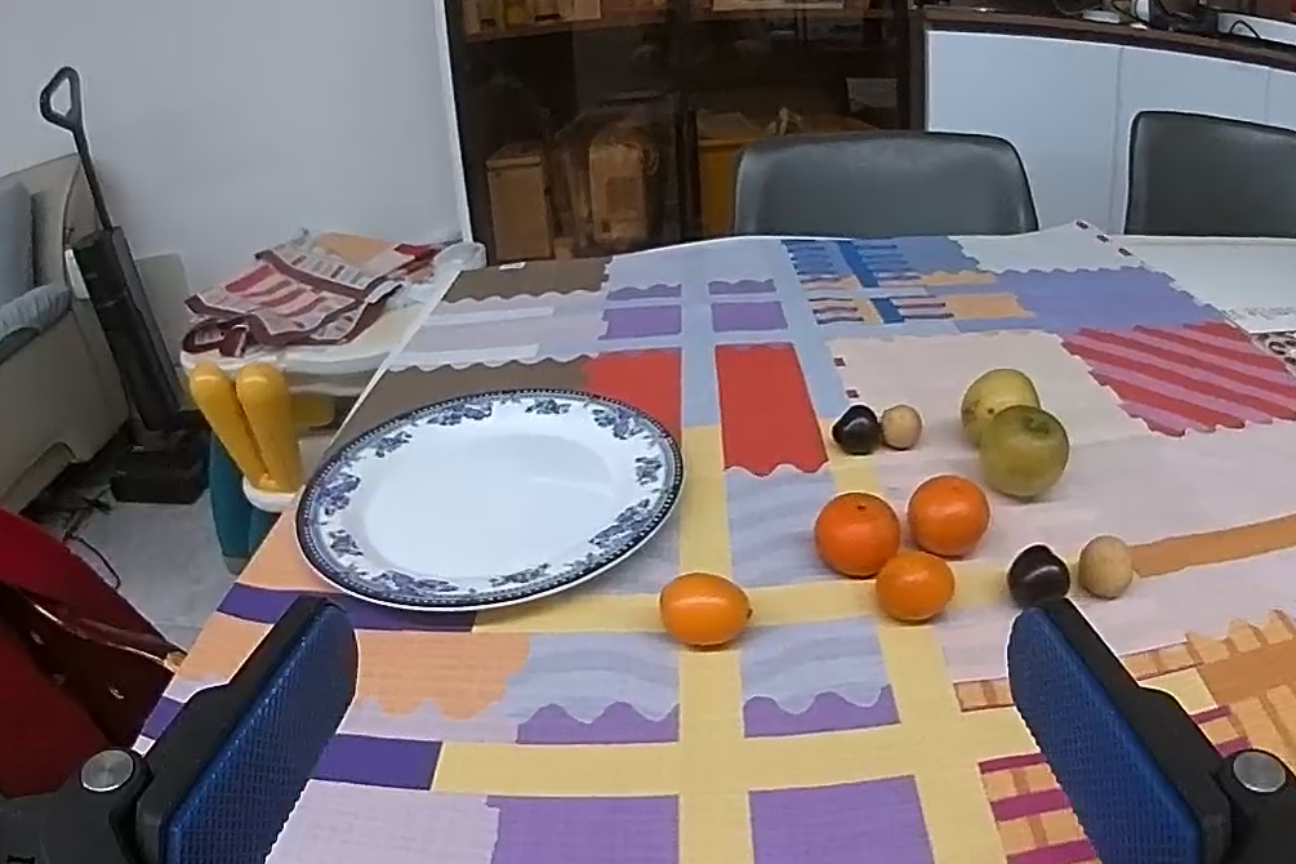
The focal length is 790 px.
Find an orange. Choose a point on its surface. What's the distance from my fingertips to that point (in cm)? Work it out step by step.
Where the fingertips would meet: pixel (681, 586), depth ~ 13.1 cm
Orange: pixel (853, 529), depth ~ 35.2 cm
Forward = object depth - fingertip depth = 35.2 - 13.1 = 22.1 cm
Right of the fingertips ~ 7.8 cm
Down from the fingertips ~ 3.3 cm
Distance = sqrt(forward**2 + right**2 + down**2) = sqrt(22.1**2 + 7.8**2 + 3.3**2) = 23.7 cm
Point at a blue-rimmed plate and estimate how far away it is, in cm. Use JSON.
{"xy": [480, 500], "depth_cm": 43.3}
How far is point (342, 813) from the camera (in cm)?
24.8
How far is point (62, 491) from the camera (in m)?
1.723
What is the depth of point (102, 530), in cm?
161.5
